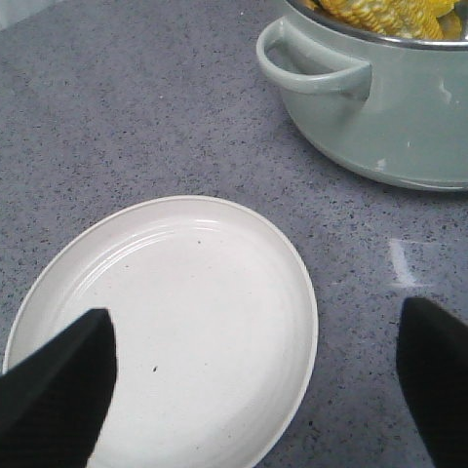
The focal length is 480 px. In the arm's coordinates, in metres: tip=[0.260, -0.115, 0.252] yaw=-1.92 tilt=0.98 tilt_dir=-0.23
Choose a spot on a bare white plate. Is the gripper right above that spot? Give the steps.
Bare white plate: pixel (200, 253)
Spot straight below the gripper: (307, 448)
Gap right in the image: about -0.069 m
Gap up in the image: about 0.125 m
Image right, in the arm's axes = (cos(yaw), sin(yaw)) = (cos(-1.92), sin(-1.92)) = (-0.342, -0.940)
Image up, in the arm's axes = (-sin(yaw), cos(yaw)) = (0.940, -0.342)
Move = gap right * image right + gap up * image up = -0.069 * (-0.342, -0.940) + 0.125 * (0.940, -0.342) = (0.141, 0.022) m
Goal = tip + move = (0.260, -0.115) + (0.141, 0.022) = (0.401, -0.093) m
Distance to move = sqrt(0.141^2 + 0.022^2) = 0.143 m
Lined up (within 0.02 m)? 0.143 >= 0.02, so no
